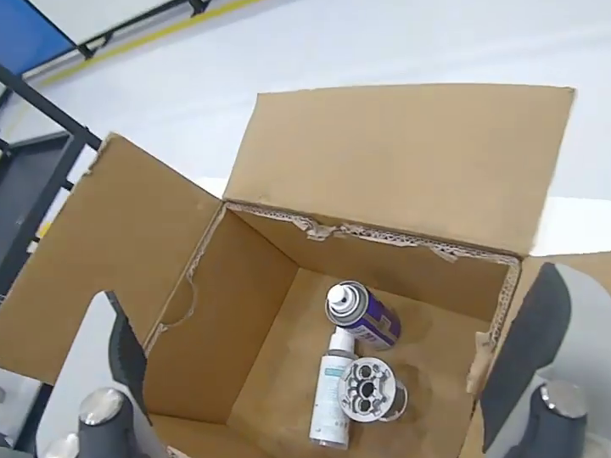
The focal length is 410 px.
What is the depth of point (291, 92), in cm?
40.2
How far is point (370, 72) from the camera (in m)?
1.57
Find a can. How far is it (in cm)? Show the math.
Position in the image: (361, 311)
Opposite edges: (350, 333), (374, 296)
Apparent span = sqrt((374 - 350)**2 + (333 - 296)**2) = 44 px
Real span ~ 4.1 cm
Distance from the camera = focal length * real span / apparent span = 410 * 4.1 / 44 = 38.2 cm
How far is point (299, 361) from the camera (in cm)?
47.5
